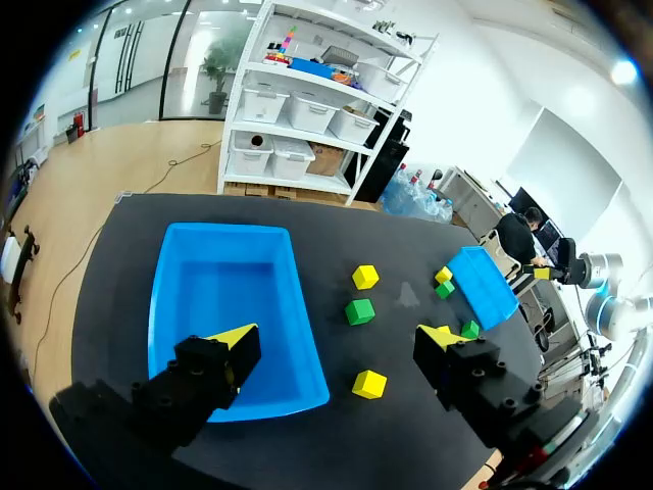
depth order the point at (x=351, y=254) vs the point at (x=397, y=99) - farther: the point at (x=397, y=99)
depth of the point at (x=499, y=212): 5.8 ft
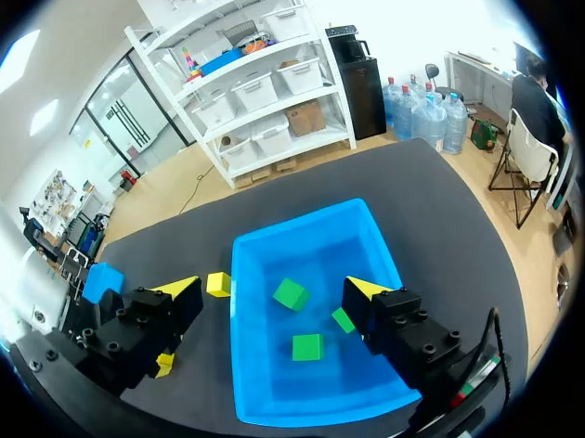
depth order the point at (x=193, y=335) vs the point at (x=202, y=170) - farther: the point at (x=202, y=170)
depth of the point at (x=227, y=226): 1.2 ft
